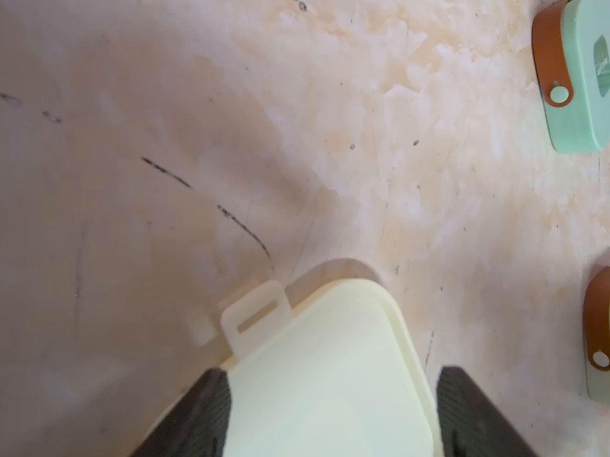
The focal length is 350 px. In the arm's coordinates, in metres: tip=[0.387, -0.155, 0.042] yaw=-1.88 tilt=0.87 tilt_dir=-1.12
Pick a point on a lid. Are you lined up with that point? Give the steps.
Lid: at (332, 435)
Going straight down, the gripper lands at: (279, 357)
Gap right in the image: about 0.024 m
Gap up in the image: about -0.031 m
Image right, in the arm's axes = (cos(yaw), sin(yaw)) = (cos(-1.88), sin(-1.88)) = (-0.304, -0.953)
Image up, in the arm's axes = (-sin(yaw), cos(yaw)) = (0.953, -0.304)
Move = gap right * image right + gap up * image up = 0.024 * (-0.304, -0.953) + (-0.031) * (0.953, -0.304) = (-0.037, -0.013) m
Goal = tip + move = (0.387, -0.155) + (-0.037, -0.013) = (0.350, -0.168) m
Distance to move = sqrt((-0.037)^2 + (-0.013)^2) = 0.039 m
Lined up (within 0.02 m)? 0.039 >= 0.02, so no
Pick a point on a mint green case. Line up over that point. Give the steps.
Mint green case: at (583, 124)
Going straight down, the gripper lands at: (279, 357)
Gap right in the image: about 0.231 m
Gap up in the image: about 0.103 m
Image right, in the arm's axes = (cos(yaw), sin(yaw)) = (cos(-1.88), sin(-1.88)) = (-0.304, -0.953)
Image up, in the arm's axes = (-sin(yaw), cos(yaw)) = (0.953, -0.304)
Move = gap right * image right + gap up * image up = 0.231 * (-0.304, -0.953) + 0.103 * (0.953, -0.304) = (0.028, -0.251) m
Goal = tip + move = (0.387, -0.155) + (0.028, -0.251) = (0.415, -0.406) m
Distance to move = sqrt(0.028^2 + (-0.251)^2) = 0.253 m
Already lined up (within 0.02 m)? 0.253 >= 0.02, so no
